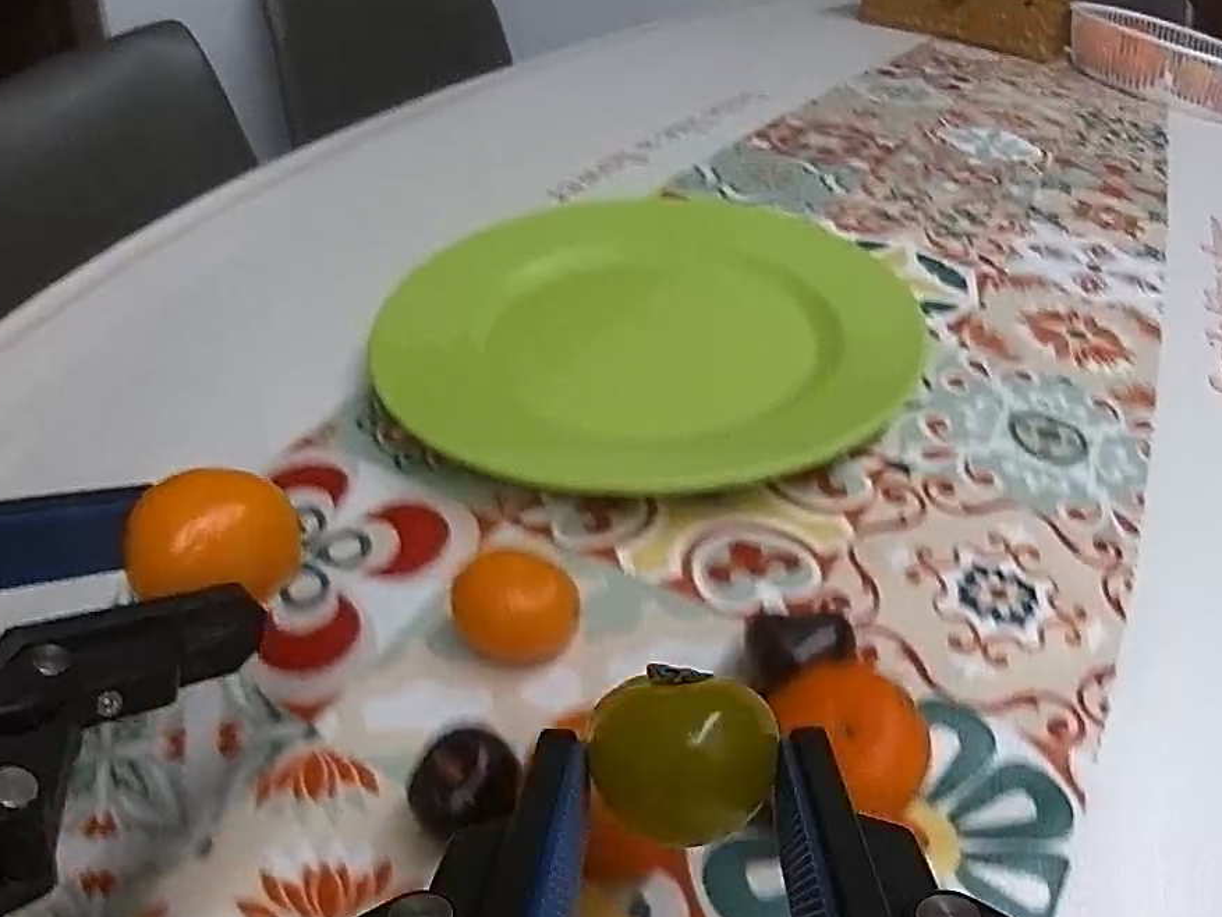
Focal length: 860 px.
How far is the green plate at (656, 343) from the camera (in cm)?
32.8
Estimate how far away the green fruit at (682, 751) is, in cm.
12.4
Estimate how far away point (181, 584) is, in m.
0.138
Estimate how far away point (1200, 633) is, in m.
0.237
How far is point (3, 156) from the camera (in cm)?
60.6
